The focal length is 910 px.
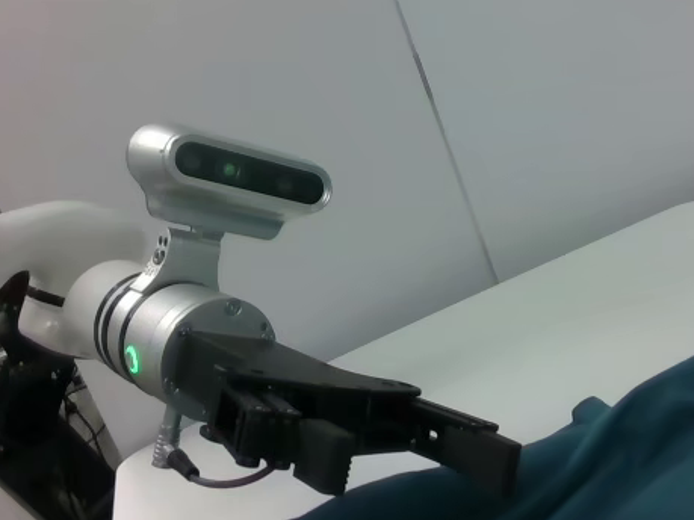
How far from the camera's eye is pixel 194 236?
509 mm

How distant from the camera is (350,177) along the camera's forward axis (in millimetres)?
903

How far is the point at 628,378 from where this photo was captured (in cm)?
59.4

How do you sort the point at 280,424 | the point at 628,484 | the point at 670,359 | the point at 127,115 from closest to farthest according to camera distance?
1. the point at 280,424
2. the point at 628,484
3. the point at 670,359
4. the point at 127,115

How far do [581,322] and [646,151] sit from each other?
300 millimetres

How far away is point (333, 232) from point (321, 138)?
94mm

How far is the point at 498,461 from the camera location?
368mm

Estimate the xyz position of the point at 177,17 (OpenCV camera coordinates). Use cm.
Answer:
(-15.4, -22.2, 84.6)

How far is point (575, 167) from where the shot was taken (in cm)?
92.8

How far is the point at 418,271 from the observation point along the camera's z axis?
0.932m

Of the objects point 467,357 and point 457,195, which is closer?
point 467,357

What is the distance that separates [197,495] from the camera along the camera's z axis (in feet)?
2.347

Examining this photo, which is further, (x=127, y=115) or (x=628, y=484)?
(x=127, y=115)

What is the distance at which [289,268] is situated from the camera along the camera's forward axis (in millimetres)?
911

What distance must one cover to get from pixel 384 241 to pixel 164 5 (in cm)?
30.4

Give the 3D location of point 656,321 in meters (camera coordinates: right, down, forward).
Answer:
(0.225, 0.045, 0.658)

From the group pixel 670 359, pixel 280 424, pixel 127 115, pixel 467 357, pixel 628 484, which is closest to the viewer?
pixel 280 424

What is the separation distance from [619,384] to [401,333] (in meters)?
0.303

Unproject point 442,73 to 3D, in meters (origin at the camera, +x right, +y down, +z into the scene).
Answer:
(0.094, -0.184, 0.894)

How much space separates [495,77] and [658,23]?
6.88 inches

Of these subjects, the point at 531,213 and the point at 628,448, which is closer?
the point at 628,448

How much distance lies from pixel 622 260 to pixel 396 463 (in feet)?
1.027

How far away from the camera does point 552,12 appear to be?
35.08 inches
